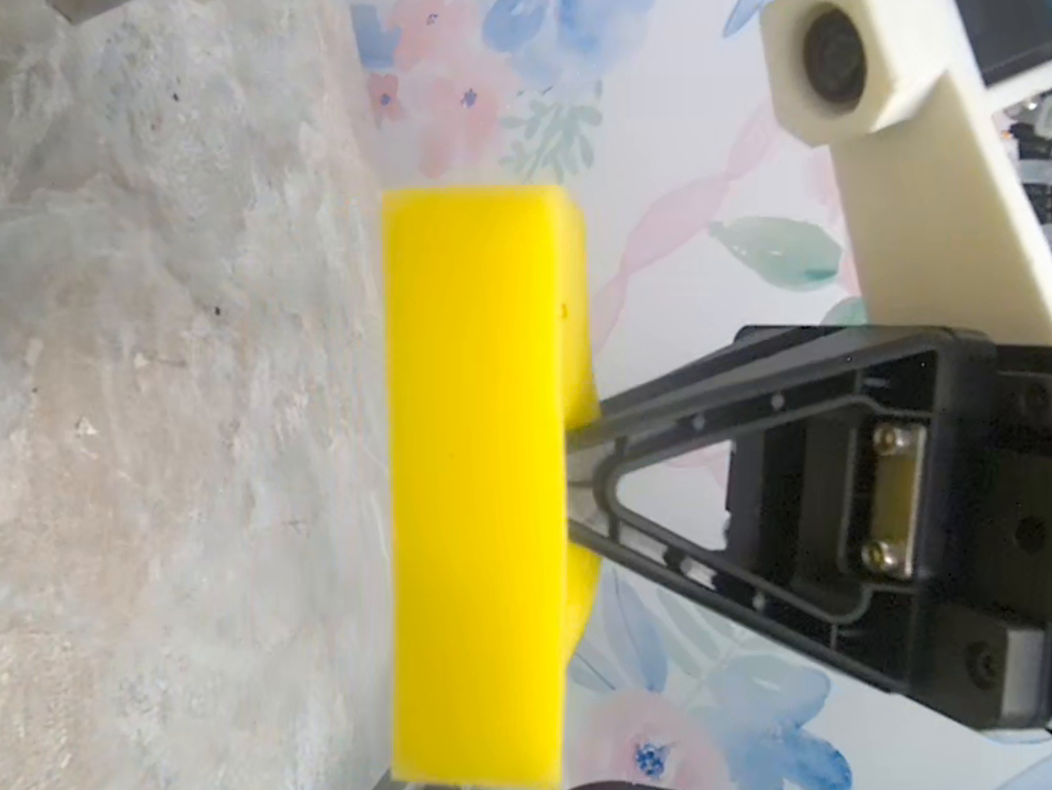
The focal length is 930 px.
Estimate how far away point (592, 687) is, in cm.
71.7
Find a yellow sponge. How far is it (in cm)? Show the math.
Pixel: (490, 363)
Opposite edges: (487, 190), (498, 786)
Apparent span = √((498 - 487)² + (786 - 190)²) = 596 px
True span ≈ 8.3 cm
Depth = focal length × true span / apparent span = 930 × 8.3 / 596 = 13.0 cm
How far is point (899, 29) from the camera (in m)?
0.180
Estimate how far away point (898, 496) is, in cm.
17.8
